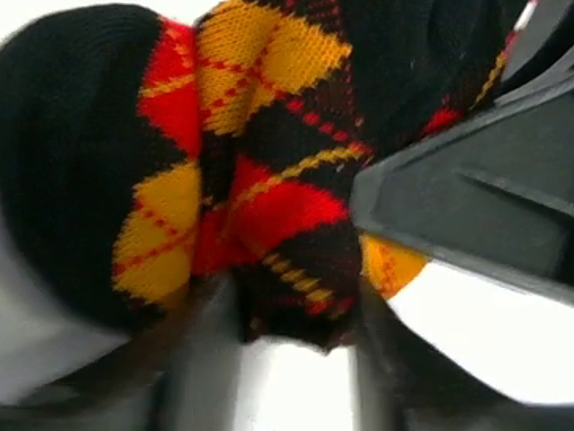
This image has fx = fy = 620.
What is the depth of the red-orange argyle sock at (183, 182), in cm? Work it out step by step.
Actual size ≈ 11.7 cm
Edges: (11, 235), (494, 87)
Apparent size = √((494 − 11)² + (235 − 87)²) = 505 px
Distance = focal length × actual size ÷ apparent size = 620 × 11.7 ÷ 505 = 14.4 cm
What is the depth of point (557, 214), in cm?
16.8
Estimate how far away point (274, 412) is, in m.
0.184
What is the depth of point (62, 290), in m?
0.127
